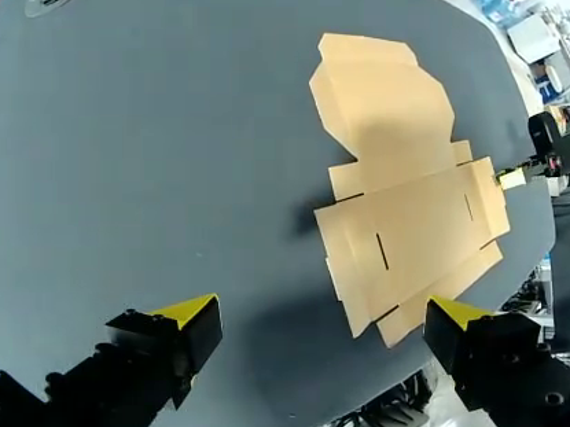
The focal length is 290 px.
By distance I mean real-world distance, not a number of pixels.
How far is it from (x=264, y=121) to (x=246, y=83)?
0.049m

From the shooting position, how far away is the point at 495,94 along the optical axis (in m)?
0.485

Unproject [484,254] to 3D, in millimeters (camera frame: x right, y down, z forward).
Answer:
(314, 71, 381)

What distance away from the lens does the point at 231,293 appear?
25.5cm

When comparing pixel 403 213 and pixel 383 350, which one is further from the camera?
pixel 403 213

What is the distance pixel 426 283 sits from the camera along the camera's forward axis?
1.086ft

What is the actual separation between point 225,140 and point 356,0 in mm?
334

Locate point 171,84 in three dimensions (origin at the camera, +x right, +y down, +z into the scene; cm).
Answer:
(-11.9, -12.7, 25.8)

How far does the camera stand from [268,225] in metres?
0.275

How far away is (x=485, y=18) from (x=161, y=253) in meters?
3.881

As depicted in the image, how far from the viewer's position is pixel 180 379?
0.079m

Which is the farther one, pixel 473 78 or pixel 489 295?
pixel 473 78

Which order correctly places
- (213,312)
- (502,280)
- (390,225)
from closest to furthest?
(213,312)
(390,225)
(502,280)

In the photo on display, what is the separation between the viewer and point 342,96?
12.72 inches

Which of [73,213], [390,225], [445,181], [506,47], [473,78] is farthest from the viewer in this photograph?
[506,47]

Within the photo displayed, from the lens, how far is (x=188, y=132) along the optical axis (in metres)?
0.259

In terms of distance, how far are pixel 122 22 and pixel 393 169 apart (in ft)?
1.234

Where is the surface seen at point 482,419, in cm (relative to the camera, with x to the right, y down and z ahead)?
(144.8, 166.7, 143.0)

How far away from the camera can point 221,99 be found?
0.275m

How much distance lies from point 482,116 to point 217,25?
0.492 meters

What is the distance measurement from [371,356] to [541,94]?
4.055m

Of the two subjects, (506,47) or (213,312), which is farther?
(506,47)

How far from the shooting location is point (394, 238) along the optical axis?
1.056ft
